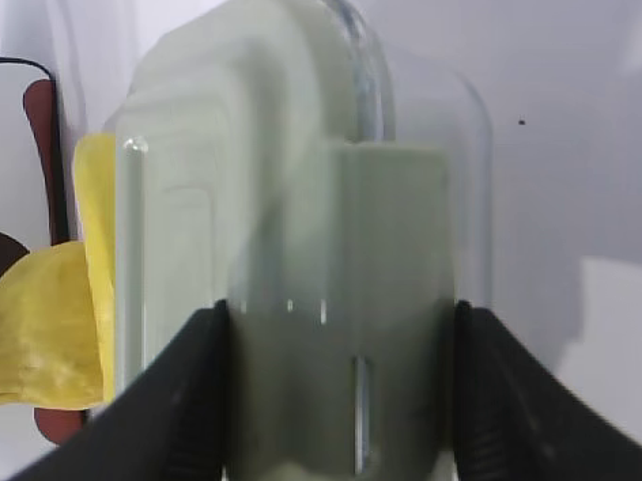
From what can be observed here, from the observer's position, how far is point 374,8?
0.577 ft

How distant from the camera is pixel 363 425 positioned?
9.8cm

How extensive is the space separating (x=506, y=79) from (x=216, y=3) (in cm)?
13.1

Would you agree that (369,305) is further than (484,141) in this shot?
No

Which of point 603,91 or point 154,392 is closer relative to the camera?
point 154,392

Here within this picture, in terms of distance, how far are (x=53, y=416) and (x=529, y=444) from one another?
35.7 cm

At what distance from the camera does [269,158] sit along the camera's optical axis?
10.6 centimetres

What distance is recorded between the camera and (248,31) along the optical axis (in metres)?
0.116

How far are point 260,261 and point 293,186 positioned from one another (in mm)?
13

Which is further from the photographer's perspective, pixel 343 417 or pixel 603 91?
pixel 603 91

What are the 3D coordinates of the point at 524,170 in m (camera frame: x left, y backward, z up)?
(-0.045, -0.146, 0.016)

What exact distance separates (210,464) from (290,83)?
0.059 metres

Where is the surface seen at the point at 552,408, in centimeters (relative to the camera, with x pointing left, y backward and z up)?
(-2.9, -8.3, -2.1)

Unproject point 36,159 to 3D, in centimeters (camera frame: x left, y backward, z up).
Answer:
(15.6, -37.3, 4.5)

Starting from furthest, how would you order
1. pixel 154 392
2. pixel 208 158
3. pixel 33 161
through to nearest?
pixel 33 161
pixel 208 158
pixel 154 392

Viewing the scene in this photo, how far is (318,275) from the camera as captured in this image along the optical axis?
3.88 inches

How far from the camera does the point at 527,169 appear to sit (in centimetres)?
14.5

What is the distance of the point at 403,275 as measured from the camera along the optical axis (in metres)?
0.099

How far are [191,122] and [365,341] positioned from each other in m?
0.058

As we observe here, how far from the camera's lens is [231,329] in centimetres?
11.1

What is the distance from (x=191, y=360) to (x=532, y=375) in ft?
0.155

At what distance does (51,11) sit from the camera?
380 mm

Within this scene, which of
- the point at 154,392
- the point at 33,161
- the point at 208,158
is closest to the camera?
the point at 154,392
